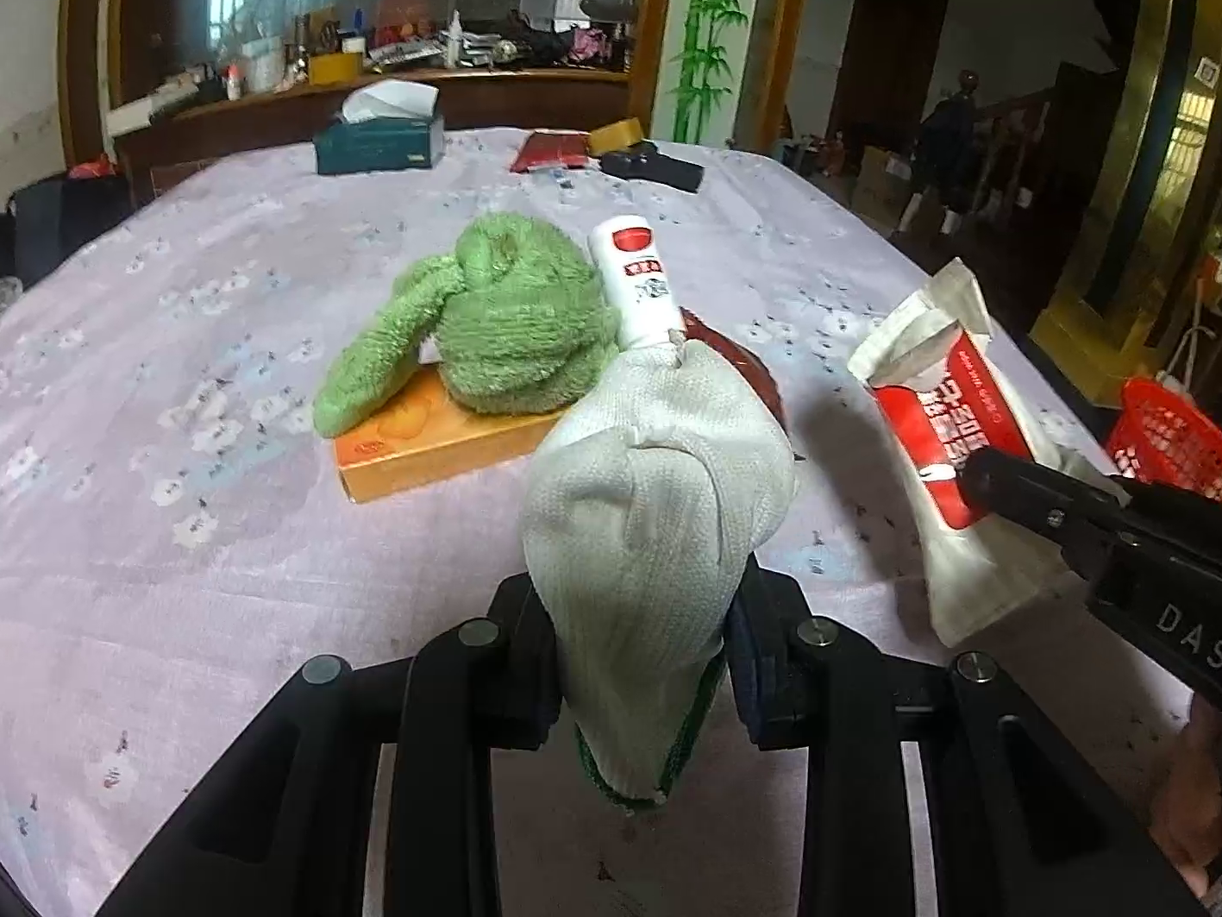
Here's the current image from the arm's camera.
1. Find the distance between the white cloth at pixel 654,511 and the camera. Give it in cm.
8.5 cm.
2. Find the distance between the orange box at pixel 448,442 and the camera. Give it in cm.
17.9 cm.
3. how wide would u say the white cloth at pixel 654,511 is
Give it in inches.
1.5 in.
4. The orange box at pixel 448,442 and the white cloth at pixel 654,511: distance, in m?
0.119 m.
